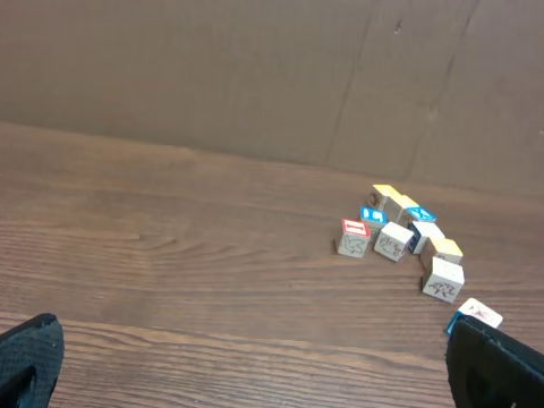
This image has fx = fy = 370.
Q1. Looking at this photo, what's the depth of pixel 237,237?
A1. about 41.4 centimeters

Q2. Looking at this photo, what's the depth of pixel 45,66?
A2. about 54.1 centimeters

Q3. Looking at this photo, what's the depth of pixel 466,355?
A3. about 8.3 centimeters

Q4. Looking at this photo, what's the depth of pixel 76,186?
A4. about 44.1 centimeters

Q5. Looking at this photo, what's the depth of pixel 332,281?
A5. about 37.9 centimeters

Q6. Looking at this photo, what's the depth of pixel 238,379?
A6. about 26.5 centimeters

